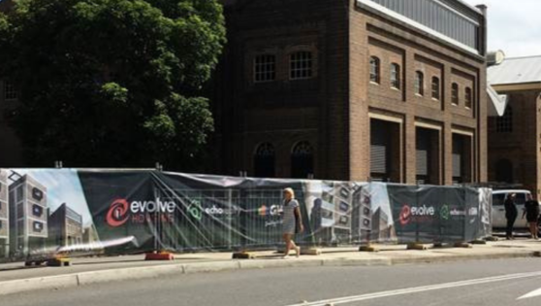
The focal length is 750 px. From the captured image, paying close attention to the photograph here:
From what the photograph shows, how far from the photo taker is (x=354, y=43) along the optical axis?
32.1 m

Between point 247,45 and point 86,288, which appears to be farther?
point 247,45

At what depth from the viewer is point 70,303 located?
10.8m

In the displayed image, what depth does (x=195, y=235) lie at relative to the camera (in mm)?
17092

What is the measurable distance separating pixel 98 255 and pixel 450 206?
1278cm

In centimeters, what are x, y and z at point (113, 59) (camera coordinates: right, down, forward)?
(-601, -357, 2891)

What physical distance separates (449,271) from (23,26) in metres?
20.7

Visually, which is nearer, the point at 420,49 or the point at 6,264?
the point at 6,264

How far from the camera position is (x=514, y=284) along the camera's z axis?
1327cm

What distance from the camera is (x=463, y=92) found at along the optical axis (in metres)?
43.4

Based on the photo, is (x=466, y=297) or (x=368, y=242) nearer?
(x=466, y=297)

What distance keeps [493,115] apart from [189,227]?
132ft

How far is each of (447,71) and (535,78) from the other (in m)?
16.3

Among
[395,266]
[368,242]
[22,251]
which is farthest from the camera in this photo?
[368,242]

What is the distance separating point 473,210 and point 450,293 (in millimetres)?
13752

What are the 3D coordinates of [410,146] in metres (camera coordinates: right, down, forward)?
(6.87, -0.33, 37.07)

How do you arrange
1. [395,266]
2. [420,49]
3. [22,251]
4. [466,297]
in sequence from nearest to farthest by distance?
[466,297]
[22,251]
[395,266]
[420,49]

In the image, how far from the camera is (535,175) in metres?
52.7

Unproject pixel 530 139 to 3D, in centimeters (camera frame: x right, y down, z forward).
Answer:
(1829, -95, 5323)

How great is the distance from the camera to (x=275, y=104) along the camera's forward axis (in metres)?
33.6

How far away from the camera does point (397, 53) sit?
36064 mm

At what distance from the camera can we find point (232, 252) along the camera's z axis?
18.0m

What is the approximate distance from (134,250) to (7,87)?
2788cm
